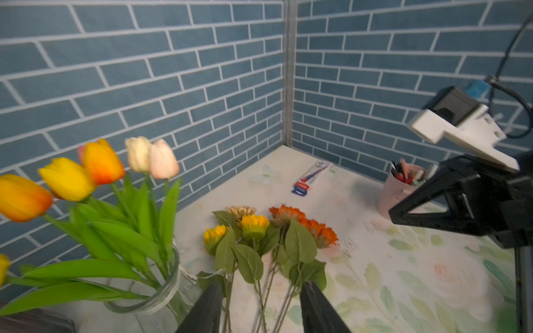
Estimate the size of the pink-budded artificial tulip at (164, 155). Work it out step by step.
Actual span ~ 4.4 cm
Opposite edges: (164, 140), (164, 178)
Apparent span = 178 - 140 = 38 px
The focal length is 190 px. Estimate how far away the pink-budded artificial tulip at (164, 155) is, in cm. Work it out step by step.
Distance from the camera = focal length * actual span / apparent span = 190 * 4.4 / 38 = 22.0 cm
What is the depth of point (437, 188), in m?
0.200
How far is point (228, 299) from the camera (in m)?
0.360
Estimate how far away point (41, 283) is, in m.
0.184
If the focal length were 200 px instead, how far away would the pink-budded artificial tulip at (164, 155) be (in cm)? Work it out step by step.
Distance from the camera = focal length * actual span / apparent span = 200 * 4.4 / 38 = 23.2 cm
